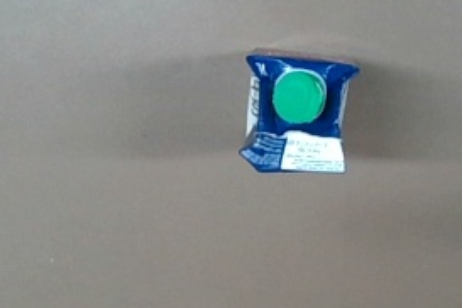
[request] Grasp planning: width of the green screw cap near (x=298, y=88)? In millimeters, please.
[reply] Probably around 31 millimeters.
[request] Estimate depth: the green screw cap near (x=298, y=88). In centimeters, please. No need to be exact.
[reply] Roughly 39 centimeters.
